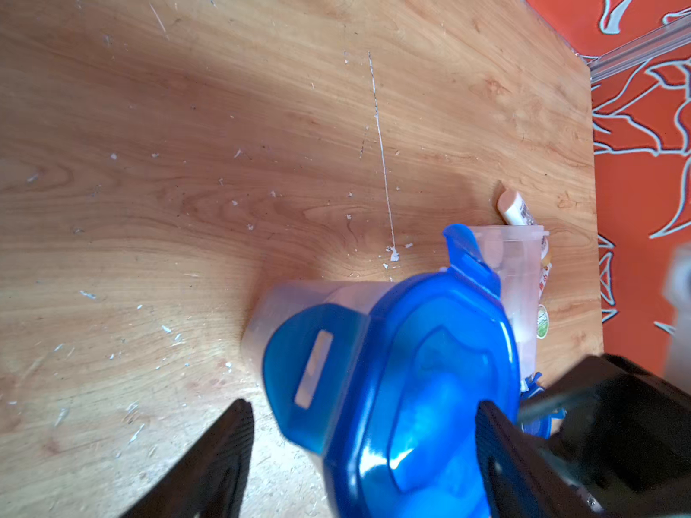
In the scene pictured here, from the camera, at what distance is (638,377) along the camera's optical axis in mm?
149

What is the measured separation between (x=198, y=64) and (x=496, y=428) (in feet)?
0.774

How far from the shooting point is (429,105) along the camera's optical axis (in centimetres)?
29.8

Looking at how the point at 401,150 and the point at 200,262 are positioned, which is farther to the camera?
the point at 401,150

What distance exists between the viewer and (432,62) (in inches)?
11.89

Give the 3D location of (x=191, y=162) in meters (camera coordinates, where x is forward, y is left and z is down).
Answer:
(0.186, 0.094, -0.056)

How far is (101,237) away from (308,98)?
159 millimetres

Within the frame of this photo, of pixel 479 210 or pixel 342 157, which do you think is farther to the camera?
pixel 479 210

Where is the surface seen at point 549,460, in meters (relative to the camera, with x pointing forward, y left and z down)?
(0.153, -0.113, 0.104)

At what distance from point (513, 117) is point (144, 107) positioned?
0.426m

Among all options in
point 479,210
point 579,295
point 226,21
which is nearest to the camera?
point 226,21

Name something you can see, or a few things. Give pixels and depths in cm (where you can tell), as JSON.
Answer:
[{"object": "white tube", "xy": [517, 211], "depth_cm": 34.3}, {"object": "green-topped tin", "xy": [542, 321]}]

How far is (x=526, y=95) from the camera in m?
0.410

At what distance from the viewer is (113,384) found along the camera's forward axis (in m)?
0.166

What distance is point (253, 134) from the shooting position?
205 mm

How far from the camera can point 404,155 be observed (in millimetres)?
278

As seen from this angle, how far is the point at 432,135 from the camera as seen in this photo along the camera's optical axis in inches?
11.82

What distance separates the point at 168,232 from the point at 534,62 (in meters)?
0.546
